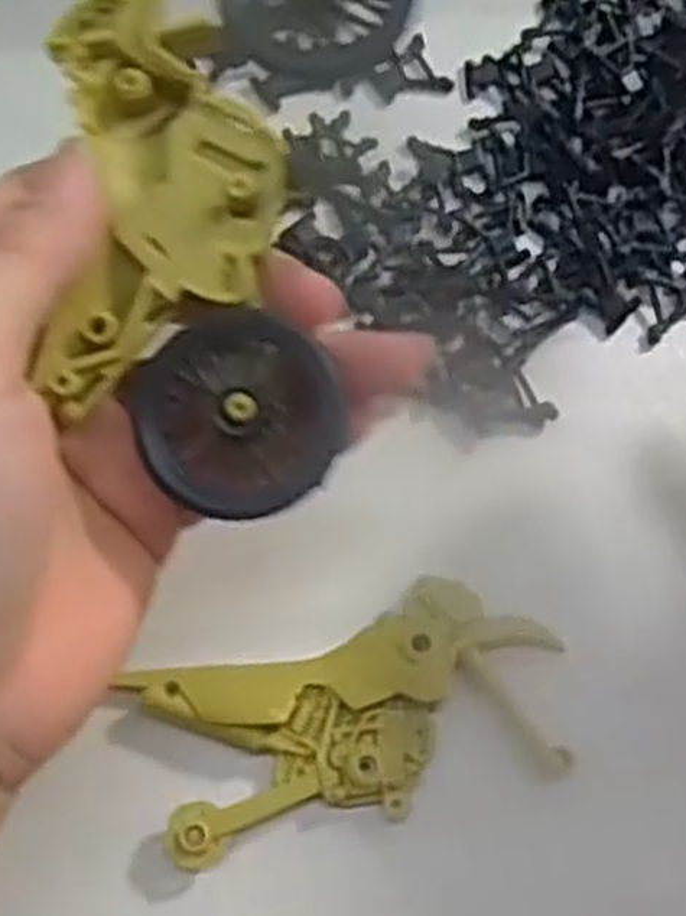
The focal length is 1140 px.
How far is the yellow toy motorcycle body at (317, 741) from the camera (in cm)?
26.6
